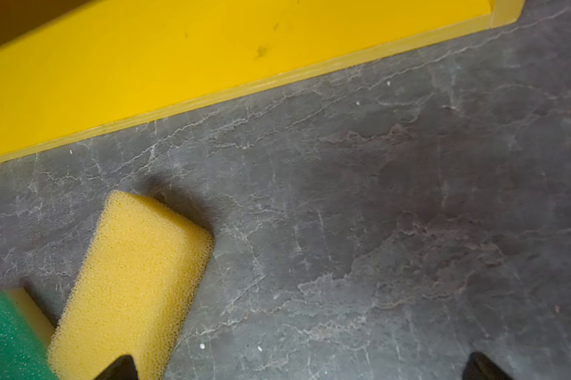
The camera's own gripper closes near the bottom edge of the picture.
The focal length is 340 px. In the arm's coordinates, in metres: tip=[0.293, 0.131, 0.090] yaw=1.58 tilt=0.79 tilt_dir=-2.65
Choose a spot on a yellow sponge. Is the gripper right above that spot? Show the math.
Yellow sponge: pixel (148, 253)
Going straight down, the gripper lands at: (365, 331)
Error right in the image ≈ -0.117 m
Error up in the image ≈ 0.034 m
Image right, in the arm's axes = (cos(yaw), sin(yaw)) = (cos(1.58), sin(1.58)) = (-0.009, 1.000)
Image up, in the arm's axes = (-sin(yaw), cos(yaw)) = (-1.000, -0.009)
Move = error right × image right + error up × image up = -0.117 × (-0.009, 1.000) + 0.034 × (-1.000, -0.009) = (-0.033, -0.117) m
Target = tip + move = (0.293, 0.131) + (-0.033, -0.117) = (0.260, 0.014) m
Length of the move = √((-0.033)² + (-0.117)²) = 0.122 m
Lined up (within 0.02 m)? 0.122 ≥ 0.02, so no
